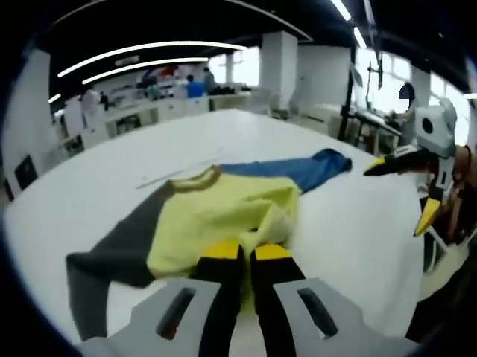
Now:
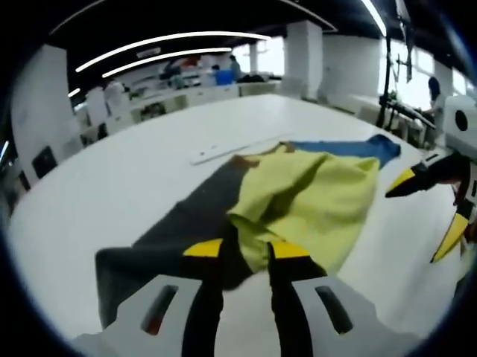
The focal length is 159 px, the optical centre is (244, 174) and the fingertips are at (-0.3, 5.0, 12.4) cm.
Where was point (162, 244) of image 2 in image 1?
[118, 251]
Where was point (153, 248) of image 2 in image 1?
[110, 253]
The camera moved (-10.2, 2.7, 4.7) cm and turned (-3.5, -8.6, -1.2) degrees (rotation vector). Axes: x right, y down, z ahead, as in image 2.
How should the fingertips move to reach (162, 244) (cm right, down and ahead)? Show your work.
Same point in image 1: (118, 251)
Lens distortion: too large to triangulate
Depth by eye ~ 15.2 cm
Right of the camera ~ -9.4 cm
Down from the camera ~ 8.0 cm
Offset = (right, down, depth) - fingertips = (-9.4, 8.0, 15.2) - (-0.3, 5.0, 12.4) = (-9.1, 3.0, 2.8) cm
Between the fingers? no
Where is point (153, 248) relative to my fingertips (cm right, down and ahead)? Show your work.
Same point in image 1: (110, 253)
Lens distortion: too large to triangulate
Depth by eye ~ 14.1 cm
Right of the camera ~ -10.1 cm
Down from the camera ~ 8.2 cm
Offset = (right, down, depth) - fingertips = (-10.1, 8.2, 14.1) - (-0.3, 5.0, 12.4) = (-9.8, 3.2, 1.7) cm
Between the fingers? no
